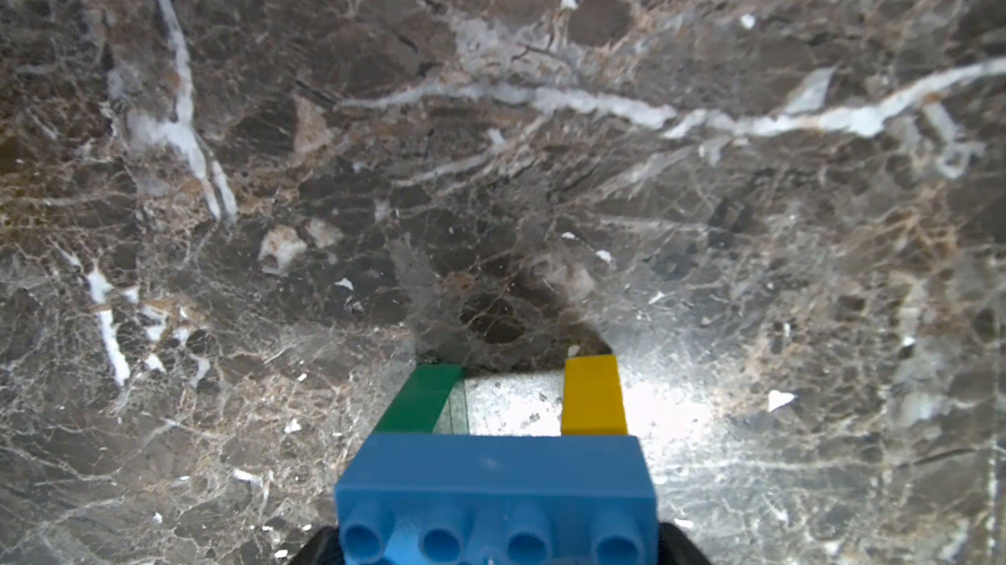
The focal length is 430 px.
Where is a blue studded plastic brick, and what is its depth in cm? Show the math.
Pixel: (494, 529)
Edges: (340, 539), (656, 542)
Apparent span = sqrt((656 - 340)**2 + (542 - 539)**2) = 316 px
True span ~ 5.8 cm
Distance = focal length * true span / apparent span = 430 * 5.8 / 316 = 7.9 cm
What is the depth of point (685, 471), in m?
0.14
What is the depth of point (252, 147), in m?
0.13
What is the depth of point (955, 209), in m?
0.12
